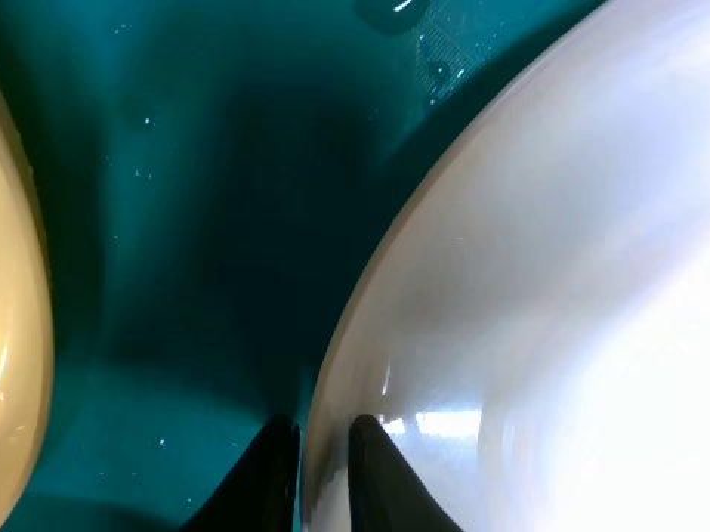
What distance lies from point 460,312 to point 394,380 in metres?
0.019

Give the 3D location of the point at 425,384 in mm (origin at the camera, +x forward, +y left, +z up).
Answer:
(98, -14, -24)

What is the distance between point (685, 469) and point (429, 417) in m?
0.060

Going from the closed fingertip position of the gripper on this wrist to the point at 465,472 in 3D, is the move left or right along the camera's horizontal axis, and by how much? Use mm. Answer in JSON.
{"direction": "right", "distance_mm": 31}

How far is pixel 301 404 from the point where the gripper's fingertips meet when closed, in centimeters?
0.8

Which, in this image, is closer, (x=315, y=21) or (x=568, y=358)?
(x=315, y=21)

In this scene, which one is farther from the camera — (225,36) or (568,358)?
(568,358)

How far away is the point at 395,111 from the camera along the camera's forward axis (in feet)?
0.272

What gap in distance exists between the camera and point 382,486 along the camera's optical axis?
0.065 meters

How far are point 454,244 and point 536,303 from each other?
21mm

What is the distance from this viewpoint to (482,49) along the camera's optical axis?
0.081 m

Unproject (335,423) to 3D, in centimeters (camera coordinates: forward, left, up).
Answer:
(9.8, 0.4, -3.2)

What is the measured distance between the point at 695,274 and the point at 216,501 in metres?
0.095

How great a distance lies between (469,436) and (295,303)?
0.047 meters

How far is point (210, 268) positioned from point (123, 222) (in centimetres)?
1.8

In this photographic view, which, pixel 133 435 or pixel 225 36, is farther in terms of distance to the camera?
pixel 133 435

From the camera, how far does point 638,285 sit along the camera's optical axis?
96mm

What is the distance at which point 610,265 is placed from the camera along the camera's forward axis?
9.4 cm

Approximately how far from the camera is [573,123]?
8.5 cm

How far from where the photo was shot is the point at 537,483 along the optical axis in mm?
109

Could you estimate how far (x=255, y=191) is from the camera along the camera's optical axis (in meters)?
0.086

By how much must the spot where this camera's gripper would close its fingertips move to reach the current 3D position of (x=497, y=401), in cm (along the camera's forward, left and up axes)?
(0.6, -3.7, 0.6)

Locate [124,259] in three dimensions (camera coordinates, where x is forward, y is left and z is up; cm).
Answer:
(8.8, 4.4, 0.1)

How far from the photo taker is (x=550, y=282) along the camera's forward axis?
9.4 centimetres
